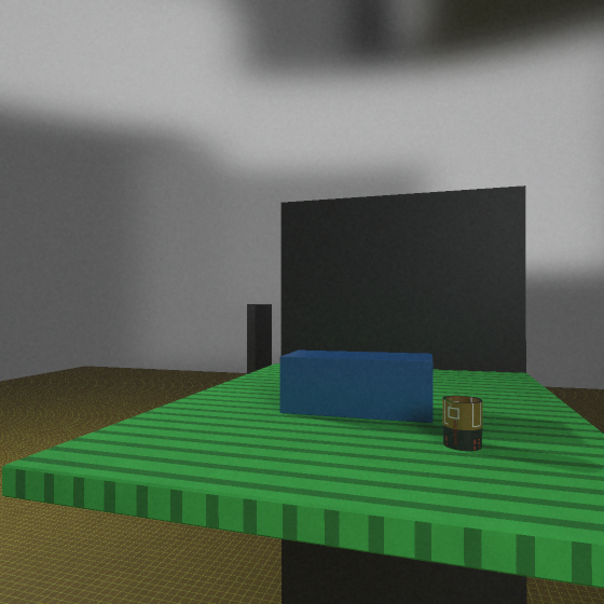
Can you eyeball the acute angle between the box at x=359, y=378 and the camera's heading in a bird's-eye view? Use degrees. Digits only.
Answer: 75
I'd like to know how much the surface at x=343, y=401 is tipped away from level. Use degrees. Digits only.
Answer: 90
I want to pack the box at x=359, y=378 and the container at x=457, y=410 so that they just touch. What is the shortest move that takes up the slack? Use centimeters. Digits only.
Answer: 6.8
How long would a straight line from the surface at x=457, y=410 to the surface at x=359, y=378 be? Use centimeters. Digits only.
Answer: 15.3
